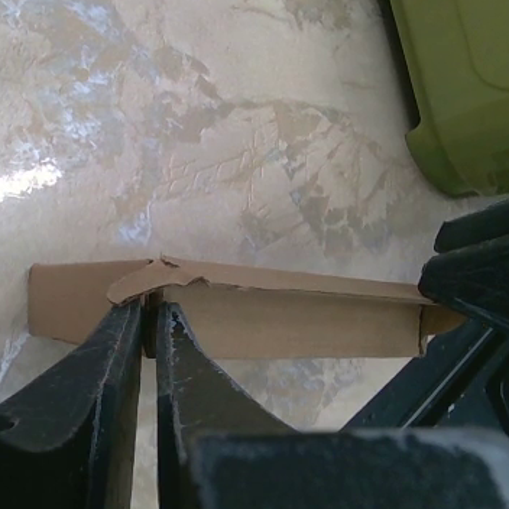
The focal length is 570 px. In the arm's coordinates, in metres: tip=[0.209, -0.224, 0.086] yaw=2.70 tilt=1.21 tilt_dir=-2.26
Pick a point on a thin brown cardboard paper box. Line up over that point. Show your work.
Thin brown cardboard paper box: at (246, 310)
Where the gripper would land: (68, 328)
Gap right in the image ≈ 0.032 m
Gap up in the image ≈ 0.003 m
Image right, in the arm's axes = (cos(yaw), sin(yaw)) = (cos(2.70), sin(2.70)) = (-0.904, 0.427)
Image up, in the arm's axes = (-sin(yaw), cos(yaw)) = (-0.427, -0.904)
Move = gap right * image right + gap up * image up = 0.032 * (-0.904, 0.427) + 0.003 * (-0.427, -0.904) = (-0.030, 0.011) m
Goal = tip + move = (0.209, -0.224) + (-0.030, 0.011) = (0.179, -0.213) m
Length of the move = sqrt((-0.030)^2 + 0.011^2) = 0.032 m
Lined up already (within 0.02 m)? 0.032 >= 0.02, so no
